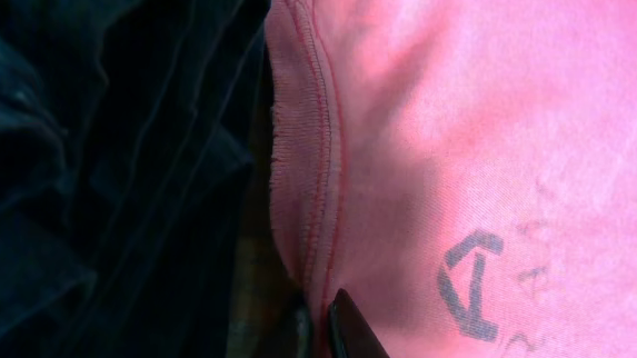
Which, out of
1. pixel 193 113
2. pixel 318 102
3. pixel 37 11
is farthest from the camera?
pixel 318 102

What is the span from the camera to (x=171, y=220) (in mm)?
81

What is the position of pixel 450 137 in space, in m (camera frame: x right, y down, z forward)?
(0.052, -0.016, 0.142)

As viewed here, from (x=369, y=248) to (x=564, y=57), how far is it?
128mm

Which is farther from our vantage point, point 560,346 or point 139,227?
point 560,346

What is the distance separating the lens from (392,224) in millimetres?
133

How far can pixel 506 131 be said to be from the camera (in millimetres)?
150

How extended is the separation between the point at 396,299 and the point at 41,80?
4.74 inches

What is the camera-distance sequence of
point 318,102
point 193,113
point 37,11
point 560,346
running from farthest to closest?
point 560,346 → point 318,102 → point 193,113 → point 37,11

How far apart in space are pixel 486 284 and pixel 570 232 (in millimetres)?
50

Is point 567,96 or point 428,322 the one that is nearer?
point 428,322

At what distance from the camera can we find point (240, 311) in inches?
5.18

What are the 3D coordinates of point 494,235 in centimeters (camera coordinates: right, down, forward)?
(7.1, 2.3, 14.4)

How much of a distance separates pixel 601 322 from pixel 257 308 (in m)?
0.149

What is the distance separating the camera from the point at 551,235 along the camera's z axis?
0.153 meters

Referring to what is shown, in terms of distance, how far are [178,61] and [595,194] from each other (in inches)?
7.11

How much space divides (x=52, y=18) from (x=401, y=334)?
133mm

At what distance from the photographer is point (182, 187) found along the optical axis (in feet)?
0.265

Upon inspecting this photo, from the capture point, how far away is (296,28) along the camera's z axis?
12.4cm

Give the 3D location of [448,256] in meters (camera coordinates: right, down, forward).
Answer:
(0.050, 0.030, 0.138)

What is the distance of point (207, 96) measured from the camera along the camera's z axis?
0.077m

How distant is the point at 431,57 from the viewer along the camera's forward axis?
14.3 cm
